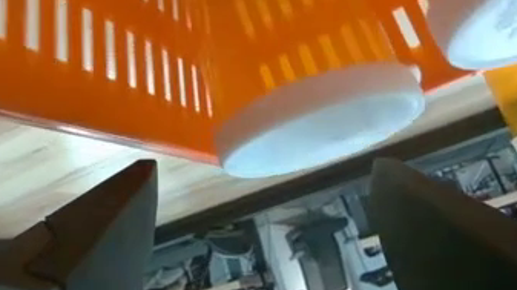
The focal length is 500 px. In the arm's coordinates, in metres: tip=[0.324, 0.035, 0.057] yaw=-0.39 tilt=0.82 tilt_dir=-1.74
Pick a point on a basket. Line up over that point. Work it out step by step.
Basket: pixel (65, 43)
Where the gripper would land: (263, 163)
Offset right in the image: about -0.035 m
Offset up in the image: about 0.024 m
Image right, in the arm's axes = (cos(yaw), sin(yaw)) = (cos(-0.39), sin(-0.39)) = (0.925, -0.380)
Image up, in the arm's axes = (-sin(yaw), cos(yaw)) = (0.380, 0.925)
Move = offset right * image right + offset up * image up = -0.035 * (0.925, -0.380) + 0.024 * (0.380, 0.925) = (-0.023, 0.036) m
New position = tip + move = (0.324, 0.035) + (-0.023, 0.036) = (0.301, 0.071) m
Distance to move = sqrt((-0.023)^2 + 0.036^2) = 0.043 m
Lined up before moving (within 0.02 m)? 0.043 >= 0.02, so no
